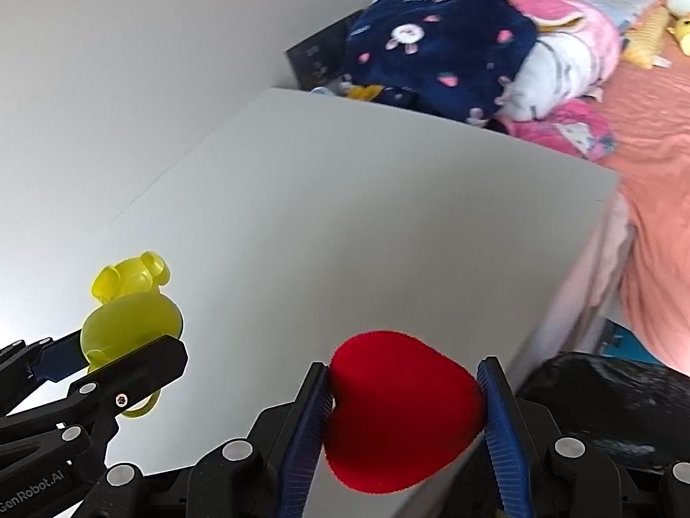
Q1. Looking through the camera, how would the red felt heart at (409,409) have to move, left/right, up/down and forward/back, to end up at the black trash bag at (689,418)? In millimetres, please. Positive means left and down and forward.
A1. (-230, 85, 154)

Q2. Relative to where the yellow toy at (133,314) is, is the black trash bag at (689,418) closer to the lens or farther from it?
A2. farther

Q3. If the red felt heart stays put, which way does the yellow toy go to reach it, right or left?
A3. right

